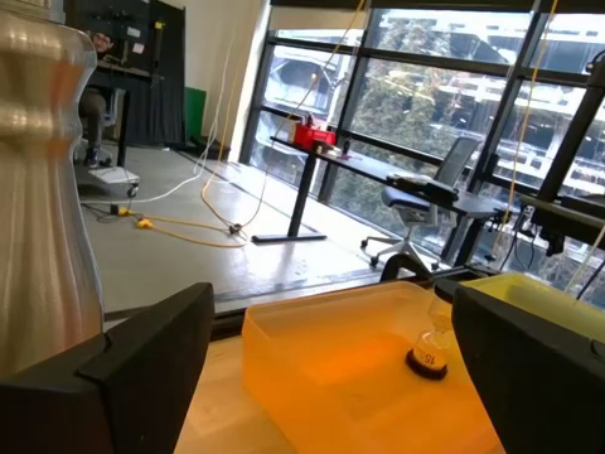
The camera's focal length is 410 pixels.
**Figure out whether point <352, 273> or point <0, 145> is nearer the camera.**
point <0, 145>

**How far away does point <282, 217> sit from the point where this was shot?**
360 cm

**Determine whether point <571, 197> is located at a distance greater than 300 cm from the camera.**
no

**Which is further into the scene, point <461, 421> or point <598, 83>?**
point <598, 83>

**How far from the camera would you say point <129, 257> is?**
224 cm

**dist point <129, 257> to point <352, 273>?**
149 cm

